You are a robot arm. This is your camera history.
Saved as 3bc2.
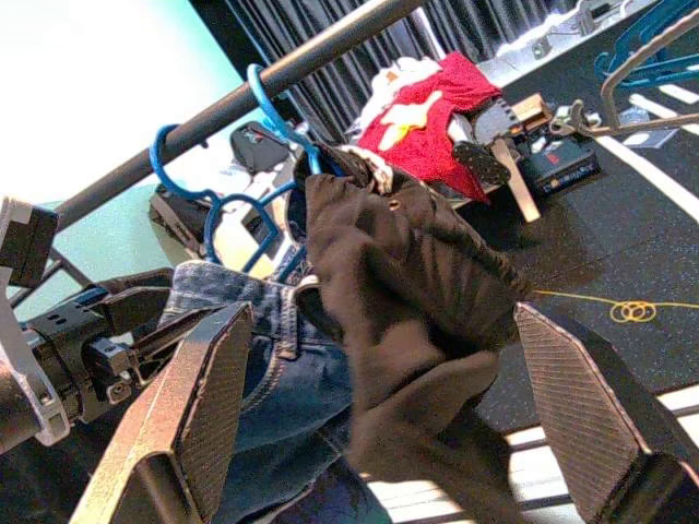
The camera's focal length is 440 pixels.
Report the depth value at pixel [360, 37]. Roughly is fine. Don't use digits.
Thirteen inches
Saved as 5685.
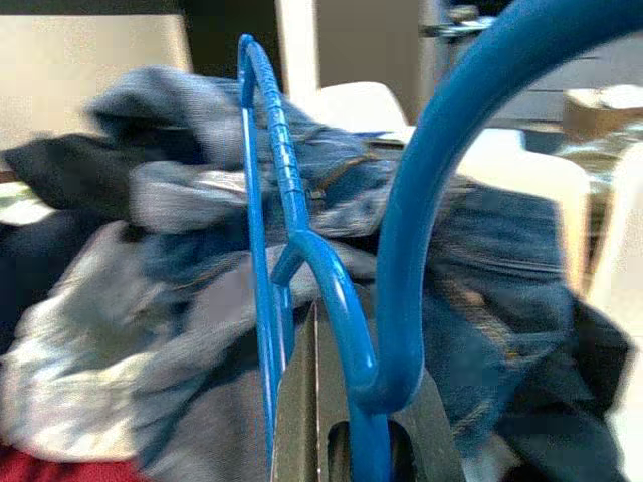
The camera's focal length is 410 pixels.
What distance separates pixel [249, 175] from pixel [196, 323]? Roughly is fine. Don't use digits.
Three inches
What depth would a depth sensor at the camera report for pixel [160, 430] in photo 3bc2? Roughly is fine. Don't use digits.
Three inches
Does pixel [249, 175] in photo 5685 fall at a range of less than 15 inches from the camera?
Yep
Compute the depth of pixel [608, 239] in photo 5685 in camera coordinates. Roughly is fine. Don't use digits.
Twenty-one inches
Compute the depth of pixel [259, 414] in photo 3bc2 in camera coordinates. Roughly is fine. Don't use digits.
Twelve inches
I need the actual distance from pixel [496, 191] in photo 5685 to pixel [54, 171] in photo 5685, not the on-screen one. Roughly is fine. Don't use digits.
Eleven inches
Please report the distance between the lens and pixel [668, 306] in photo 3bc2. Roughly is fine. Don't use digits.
Forty inches
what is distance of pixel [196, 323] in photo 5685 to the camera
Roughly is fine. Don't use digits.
Eight inches
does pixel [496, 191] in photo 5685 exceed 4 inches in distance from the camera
Yep
